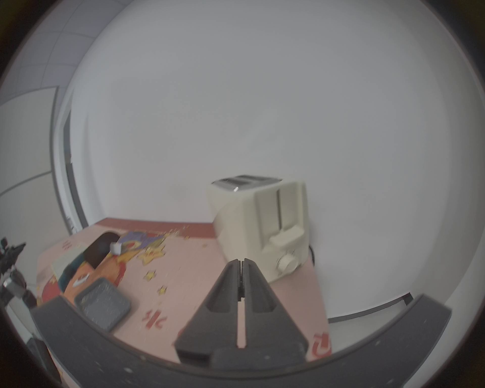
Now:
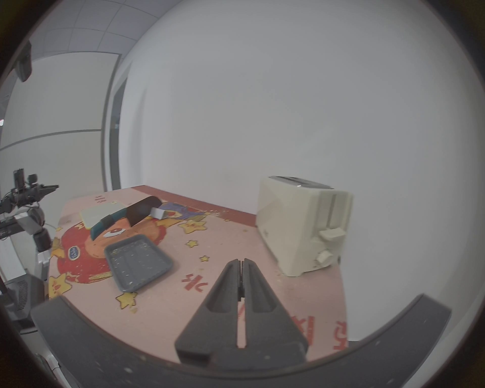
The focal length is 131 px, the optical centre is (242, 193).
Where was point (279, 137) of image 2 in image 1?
[219, 135]
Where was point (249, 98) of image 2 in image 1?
[181, 101]
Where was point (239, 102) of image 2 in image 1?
[172, 108]
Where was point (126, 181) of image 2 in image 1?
[91, 217]
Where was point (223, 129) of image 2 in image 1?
[162, 140]
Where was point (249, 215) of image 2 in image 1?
[209, 226]
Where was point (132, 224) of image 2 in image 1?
[95, 267]
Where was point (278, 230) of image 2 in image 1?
[229, 243]
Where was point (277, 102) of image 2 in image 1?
[210, 99]
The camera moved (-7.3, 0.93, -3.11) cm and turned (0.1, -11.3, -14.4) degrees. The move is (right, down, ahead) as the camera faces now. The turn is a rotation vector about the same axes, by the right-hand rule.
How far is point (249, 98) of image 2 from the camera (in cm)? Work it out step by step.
Match in image 1: (181, 101)
Lens distortion: too large to triangulate
Depth by eye ≈ 41.7 cm
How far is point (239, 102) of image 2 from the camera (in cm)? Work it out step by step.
Match in image 1: (172, 108)
Lens distortion: too large to triangulate
Depth by eye ≈ 43.7 cm
